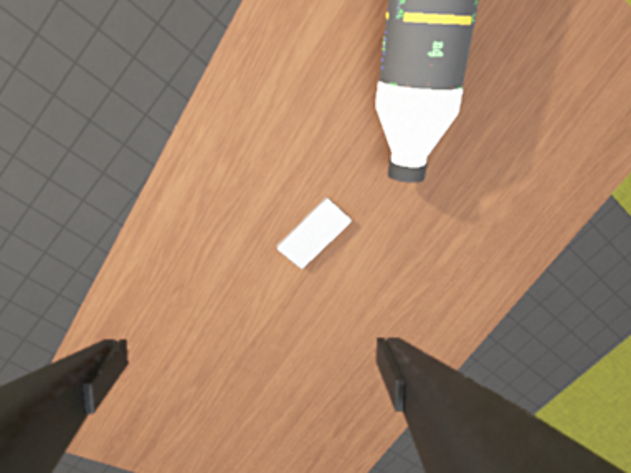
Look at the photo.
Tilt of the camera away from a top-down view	27°
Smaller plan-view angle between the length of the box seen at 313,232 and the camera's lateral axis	44°
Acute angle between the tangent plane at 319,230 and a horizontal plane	0°
